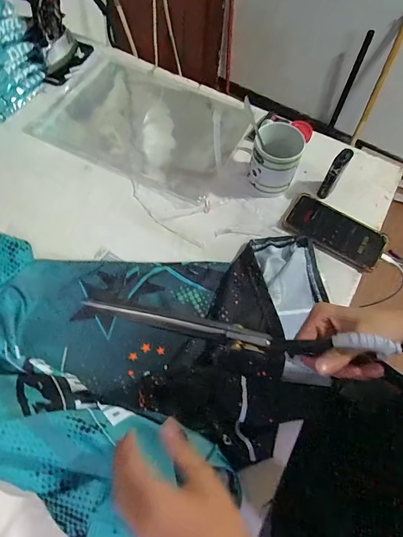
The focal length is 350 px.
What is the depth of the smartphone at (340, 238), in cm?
58.7
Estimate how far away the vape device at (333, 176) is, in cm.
59.2
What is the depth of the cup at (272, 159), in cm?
59.5
